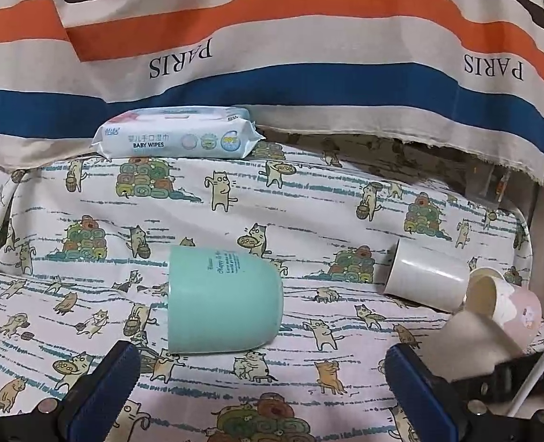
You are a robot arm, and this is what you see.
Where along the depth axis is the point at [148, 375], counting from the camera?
around 19.3 cm

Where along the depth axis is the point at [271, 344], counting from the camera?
around 25.7 cm

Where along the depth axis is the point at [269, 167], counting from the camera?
around 36.4 cm

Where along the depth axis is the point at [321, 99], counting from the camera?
around 39.6 cm

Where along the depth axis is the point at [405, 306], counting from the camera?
around 35.7 cm

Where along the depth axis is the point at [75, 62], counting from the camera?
around 30.0 cm

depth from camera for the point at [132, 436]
around 13.5 cm

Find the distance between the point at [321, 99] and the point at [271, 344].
around 33.5 cm

